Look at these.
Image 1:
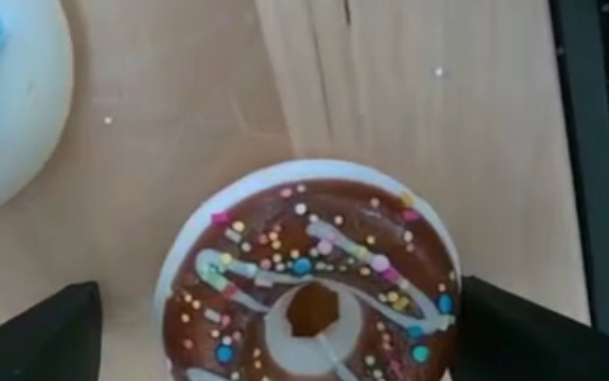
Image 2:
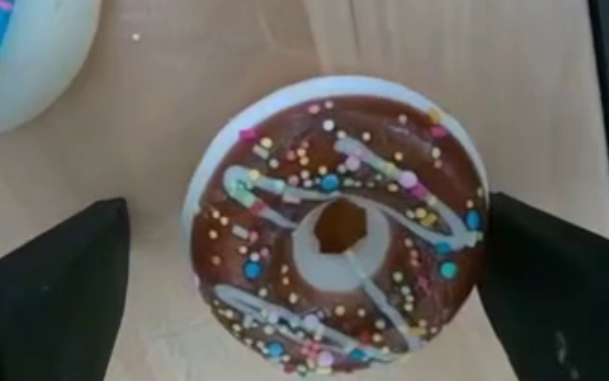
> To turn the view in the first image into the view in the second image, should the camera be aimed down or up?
down
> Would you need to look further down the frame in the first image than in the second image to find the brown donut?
yes
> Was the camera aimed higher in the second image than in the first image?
no
